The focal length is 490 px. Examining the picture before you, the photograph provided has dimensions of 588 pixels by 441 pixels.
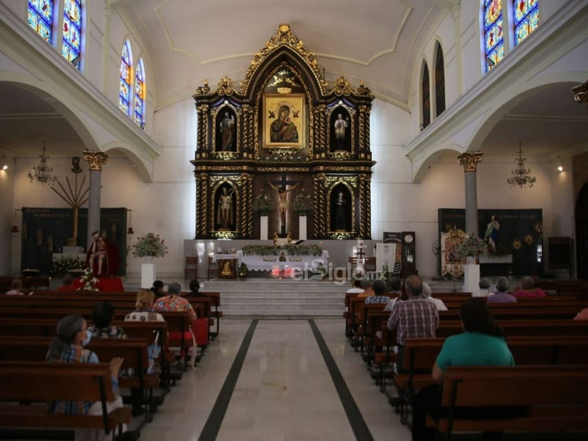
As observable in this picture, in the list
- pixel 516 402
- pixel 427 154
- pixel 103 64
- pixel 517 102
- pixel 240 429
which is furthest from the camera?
pixel 427 154

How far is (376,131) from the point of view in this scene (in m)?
21.7

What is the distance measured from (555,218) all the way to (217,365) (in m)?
17.6

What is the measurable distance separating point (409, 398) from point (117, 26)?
610 inches

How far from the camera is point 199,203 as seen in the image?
2057 centimetres

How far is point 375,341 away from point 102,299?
4.72 m

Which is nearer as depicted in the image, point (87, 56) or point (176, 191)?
point (87, 56)

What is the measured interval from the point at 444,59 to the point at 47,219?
1621 centimetres

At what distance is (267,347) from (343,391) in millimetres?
2731

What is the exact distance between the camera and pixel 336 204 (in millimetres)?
21279

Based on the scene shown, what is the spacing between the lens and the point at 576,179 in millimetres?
18595

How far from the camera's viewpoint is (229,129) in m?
21.3

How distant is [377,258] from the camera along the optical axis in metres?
18.0

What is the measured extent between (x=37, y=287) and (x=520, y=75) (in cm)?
1377

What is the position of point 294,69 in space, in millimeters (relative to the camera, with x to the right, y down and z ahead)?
(16, -6665, 21565)

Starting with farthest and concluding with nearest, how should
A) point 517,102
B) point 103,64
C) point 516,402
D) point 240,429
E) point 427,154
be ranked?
point 427,154 → point 103,64 → point 517,102 → point 240,429 → point 516,402

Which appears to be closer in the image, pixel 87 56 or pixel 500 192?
pixel 87 56

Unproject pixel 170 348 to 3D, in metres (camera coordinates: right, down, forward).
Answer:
(-2.08, 2.15, 8.17)

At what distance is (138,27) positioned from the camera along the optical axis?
17.7 m

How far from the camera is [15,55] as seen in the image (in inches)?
390

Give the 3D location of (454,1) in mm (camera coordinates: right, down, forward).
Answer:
(4847, -6615, 14799)

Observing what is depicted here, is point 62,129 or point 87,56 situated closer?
point 87,56

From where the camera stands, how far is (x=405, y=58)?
2015 cm
